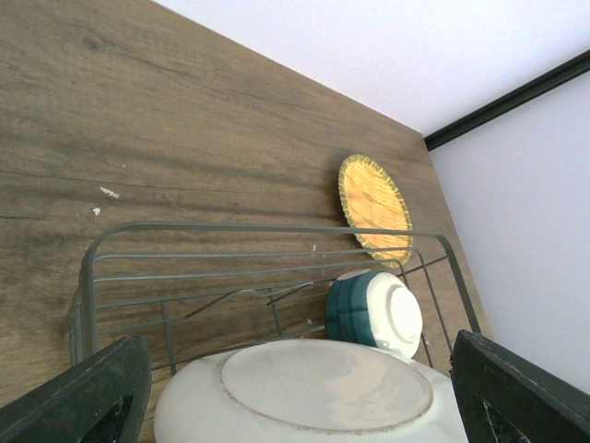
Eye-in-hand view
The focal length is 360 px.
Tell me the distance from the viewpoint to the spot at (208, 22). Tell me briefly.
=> Depth: 43.8 cm.
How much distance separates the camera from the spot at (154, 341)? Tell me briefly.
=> It's 26.9 cm away.
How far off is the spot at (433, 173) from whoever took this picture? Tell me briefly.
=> 83.3 cm or so.
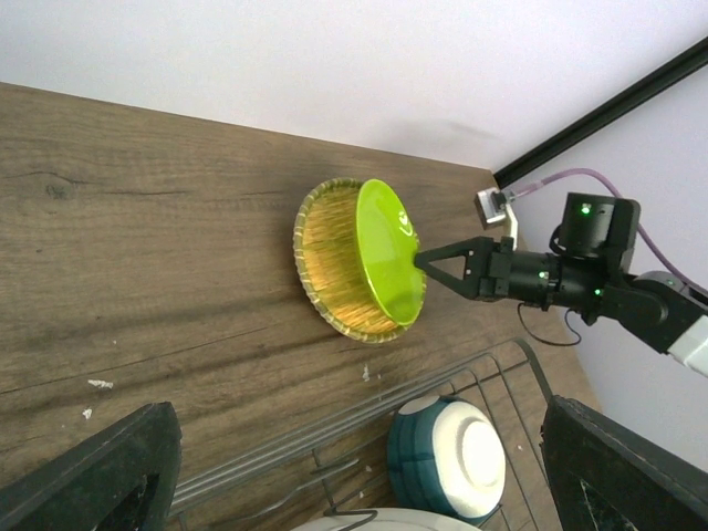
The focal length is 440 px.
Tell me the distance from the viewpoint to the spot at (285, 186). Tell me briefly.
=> Depth: 46.7 cm.
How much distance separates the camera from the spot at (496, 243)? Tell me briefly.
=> It's 46.9 cm away.
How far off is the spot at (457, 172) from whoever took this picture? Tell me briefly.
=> 75.5 cm or so.
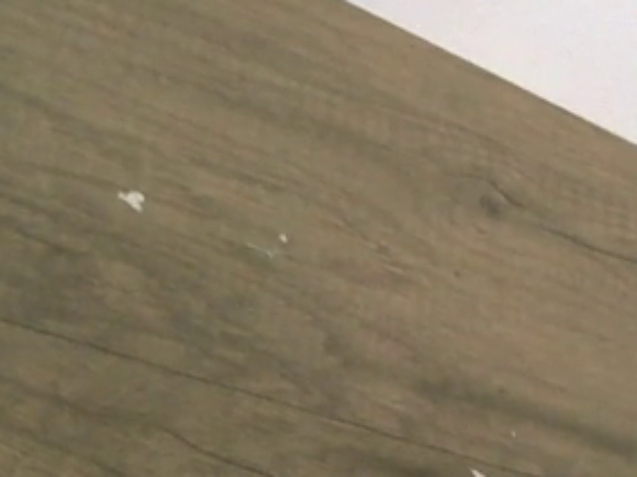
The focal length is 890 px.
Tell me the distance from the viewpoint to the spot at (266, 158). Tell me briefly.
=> Depth: 39.9 cm.
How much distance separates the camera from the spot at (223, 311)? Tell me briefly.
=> It's 35.0 cm away.
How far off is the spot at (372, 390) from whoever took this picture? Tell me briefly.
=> 35.9 cm or so.
